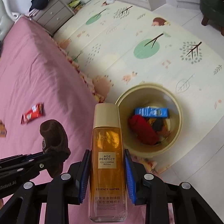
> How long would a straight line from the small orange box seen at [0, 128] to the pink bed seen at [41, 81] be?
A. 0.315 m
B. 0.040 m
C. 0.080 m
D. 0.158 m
A
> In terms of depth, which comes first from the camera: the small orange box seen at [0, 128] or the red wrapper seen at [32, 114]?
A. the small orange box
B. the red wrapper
B
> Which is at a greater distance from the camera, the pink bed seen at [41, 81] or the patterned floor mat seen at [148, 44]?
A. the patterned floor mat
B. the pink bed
A
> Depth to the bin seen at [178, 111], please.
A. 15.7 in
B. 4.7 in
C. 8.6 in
A
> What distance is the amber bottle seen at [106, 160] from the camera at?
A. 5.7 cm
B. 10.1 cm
B
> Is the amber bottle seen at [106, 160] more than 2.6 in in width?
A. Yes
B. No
B
